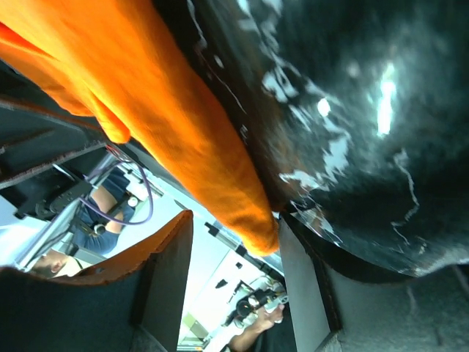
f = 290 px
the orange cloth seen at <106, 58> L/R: left
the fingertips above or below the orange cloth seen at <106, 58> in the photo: below
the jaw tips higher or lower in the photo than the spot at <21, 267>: higher
